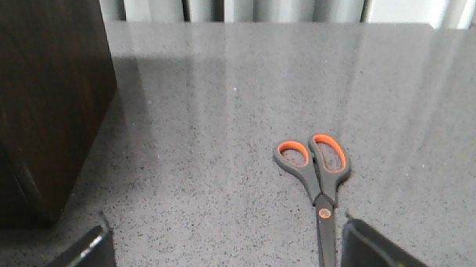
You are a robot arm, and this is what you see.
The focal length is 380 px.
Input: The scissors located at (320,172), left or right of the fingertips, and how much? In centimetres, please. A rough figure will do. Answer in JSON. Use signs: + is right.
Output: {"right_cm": 10}
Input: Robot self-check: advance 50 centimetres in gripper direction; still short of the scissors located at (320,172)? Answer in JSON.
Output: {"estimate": false}
